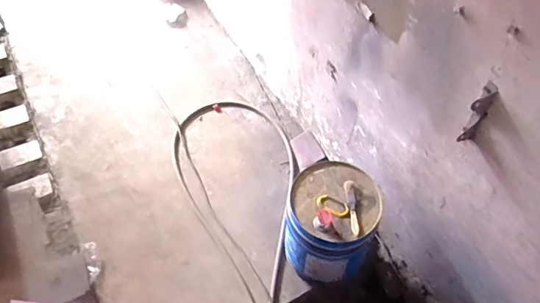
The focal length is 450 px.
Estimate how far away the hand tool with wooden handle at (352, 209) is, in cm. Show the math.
Endpoints: (348, 180), (358, 237)
True size ≈ 16.3 cm
Apparent size = √((358 − 348)² + (237 − 180)²) = 58 px
Distance = focal length × true size ÷ apparent size = 450 × 16.3 ÷ 58 = 126.5 cm
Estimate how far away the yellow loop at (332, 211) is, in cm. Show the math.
Endpoints: (316, 198), (348, 214)
True size ≈ 10.3 cm
Apparent size = √((348 − 316)² + (214 − 198)²) = 36 px
Distance = focal length × true size ÷ apparent size = 450 × 10.3 ÷ 36 = 128.8 cm
